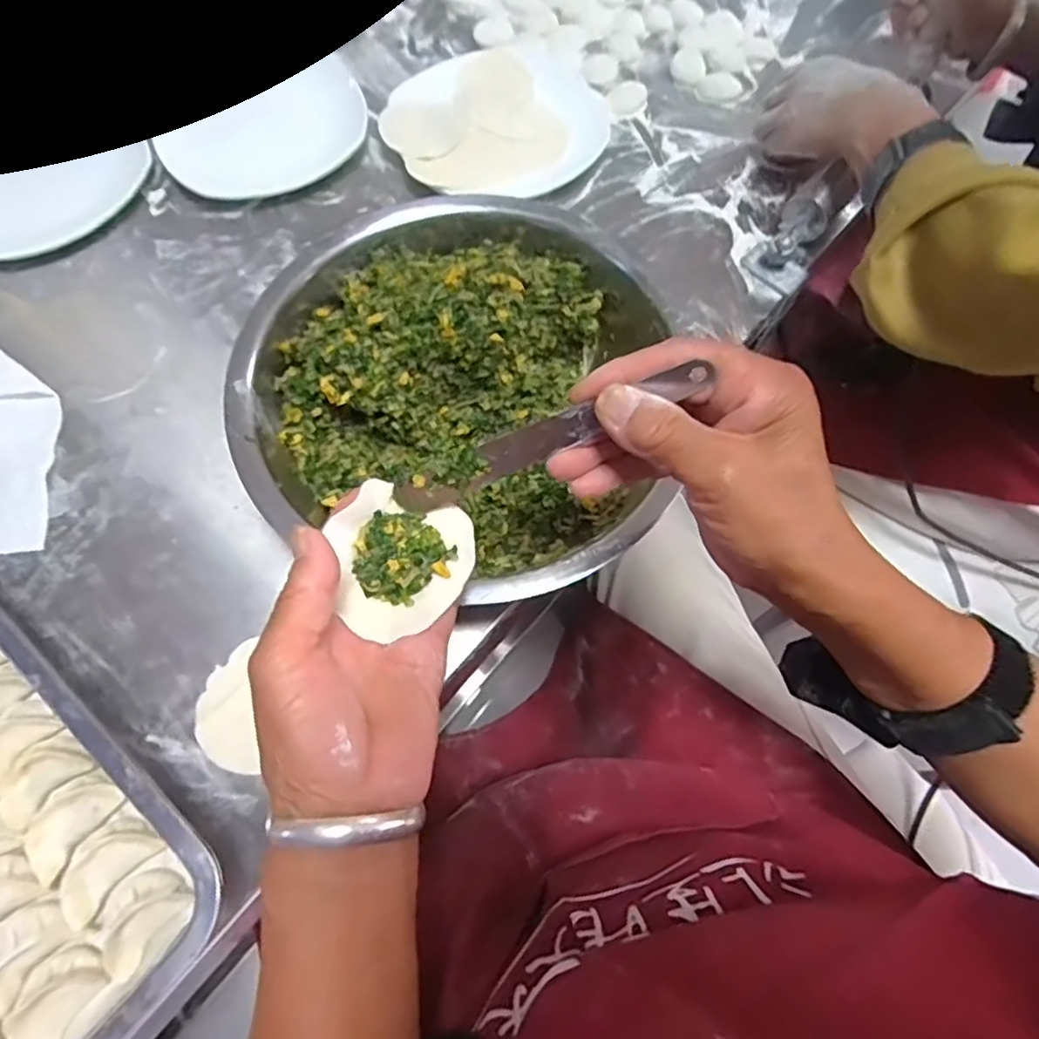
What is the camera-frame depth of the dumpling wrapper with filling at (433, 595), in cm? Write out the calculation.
Edge pixels: (383, 480), (383, 645)
True size across the line of sight ≈ 7.8 cm
Apparent size = 645 − 480 = 165 px
Focal length ≈ 640 px
Distance from the camera = focal length × true size / apparent size = 640 × 7.8 / 165 = 30.3 cm
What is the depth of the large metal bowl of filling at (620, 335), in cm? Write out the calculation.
Edge pixels: (238, 335), (668, 335)
True size across the line of sight ≈ 29.0 cm
Apparent size = 668 − 238 = 430 px
Distance from the camera = focal length × true size / apparent size = 640 × 29.0 / 430 = 43.2 cm
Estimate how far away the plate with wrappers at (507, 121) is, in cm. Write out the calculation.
Edge pixels: (378, 121), (610, 121)
True size across the line of sight ≈ 21.1 cm
Apparent size = 610 − 378 = 232 px
Distance from the camera = focal length × true size / apparent size = 640 × 21.1 / 232 = 58.2 cm
